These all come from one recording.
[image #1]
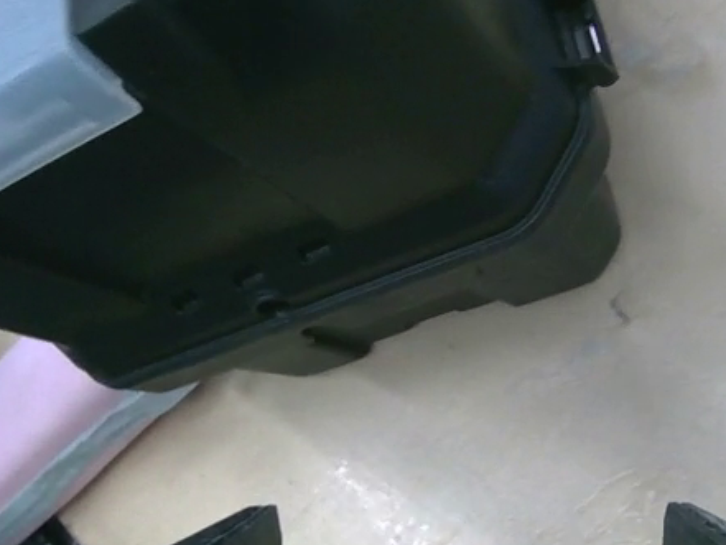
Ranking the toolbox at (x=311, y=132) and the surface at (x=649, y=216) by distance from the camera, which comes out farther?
the surface at (x=649, y=216)
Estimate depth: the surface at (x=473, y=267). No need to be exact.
0.20 m
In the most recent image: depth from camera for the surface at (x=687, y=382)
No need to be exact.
0.25 m
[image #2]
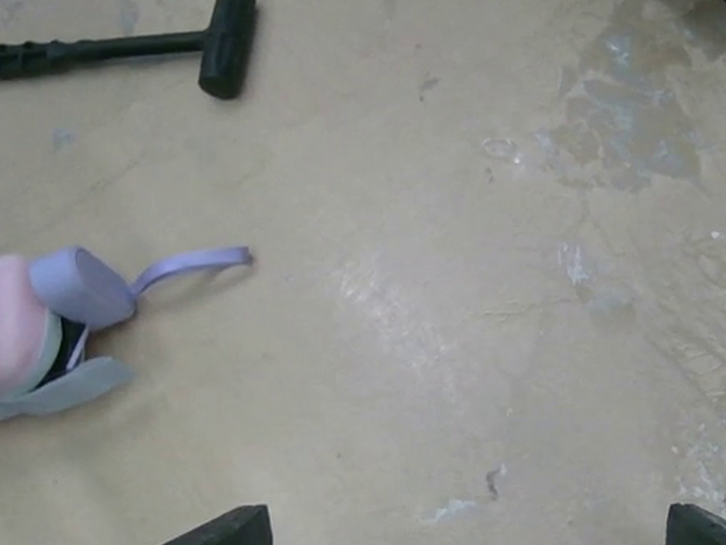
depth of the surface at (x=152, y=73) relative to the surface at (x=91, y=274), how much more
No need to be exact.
0.10 m
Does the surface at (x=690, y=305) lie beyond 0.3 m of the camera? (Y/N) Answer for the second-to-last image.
N
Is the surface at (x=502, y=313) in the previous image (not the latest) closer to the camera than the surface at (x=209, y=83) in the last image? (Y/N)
Y
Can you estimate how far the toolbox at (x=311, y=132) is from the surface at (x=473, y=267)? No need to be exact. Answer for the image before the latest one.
0.07 m
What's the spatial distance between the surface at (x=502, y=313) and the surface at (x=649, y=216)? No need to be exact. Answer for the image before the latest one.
0.07 m
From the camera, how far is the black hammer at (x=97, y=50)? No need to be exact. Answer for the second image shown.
0.48 m
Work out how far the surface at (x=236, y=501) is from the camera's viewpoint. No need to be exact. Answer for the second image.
0.36 m
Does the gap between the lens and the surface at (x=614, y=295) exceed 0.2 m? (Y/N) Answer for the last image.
Y
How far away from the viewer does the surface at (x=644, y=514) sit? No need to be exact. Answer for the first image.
0.25 m
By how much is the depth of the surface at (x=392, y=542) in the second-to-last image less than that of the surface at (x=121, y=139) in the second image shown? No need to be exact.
0.16 m
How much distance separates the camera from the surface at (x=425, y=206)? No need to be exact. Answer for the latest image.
0.39 m
